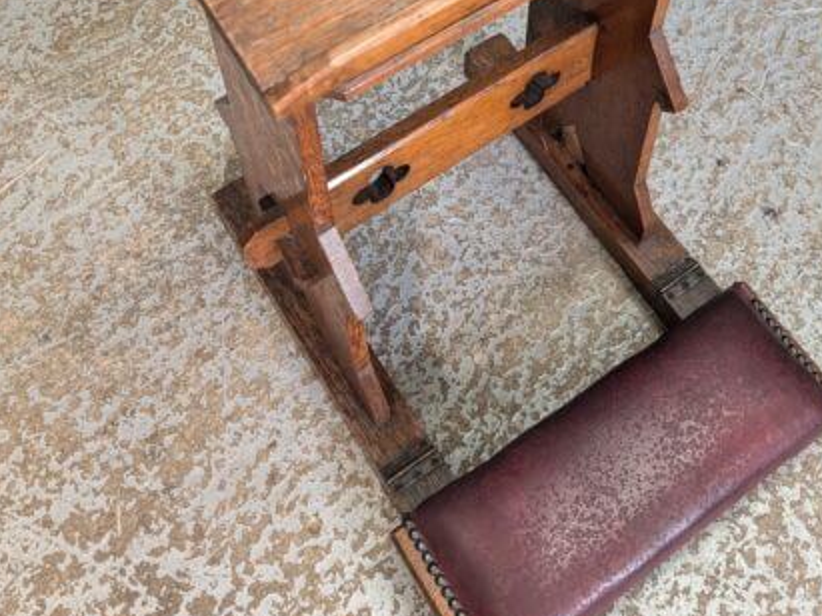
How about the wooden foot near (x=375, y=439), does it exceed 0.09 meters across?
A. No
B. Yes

A

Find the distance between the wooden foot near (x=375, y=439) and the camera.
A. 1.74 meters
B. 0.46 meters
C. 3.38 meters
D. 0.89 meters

A

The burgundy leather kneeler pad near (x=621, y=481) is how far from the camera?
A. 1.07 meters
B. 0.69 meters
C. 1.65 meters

C

